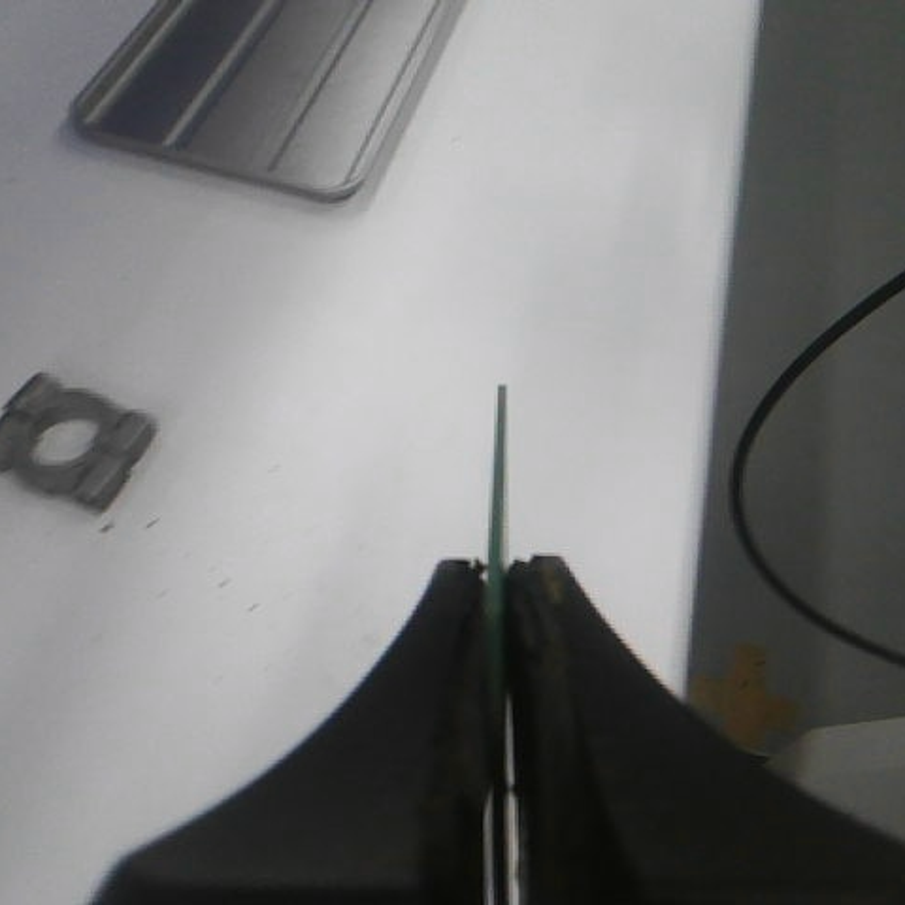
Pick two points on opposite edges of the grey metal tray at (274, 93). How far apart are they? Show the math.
Actual size ≈ 16.3 cm
Opposite edges: (78, 99), (410, 99)
Size in pixels = 410 − 78 = 332 px
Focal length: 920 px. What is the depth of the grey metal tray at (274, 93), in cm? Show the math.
Depth = focal length × actual size / size in pixels = 920 × 16.3 / 332 = 45.2 cm
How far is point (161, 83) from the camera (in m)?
0.47
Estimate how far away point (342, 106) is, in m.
0.48
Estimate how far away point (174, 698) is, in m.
0.30
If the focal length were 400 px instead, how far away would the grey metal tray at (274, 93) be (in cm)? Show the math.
Depth = focal length × actual size / size in pixels = 400 × 16.3 / 332 = 19.6 cm
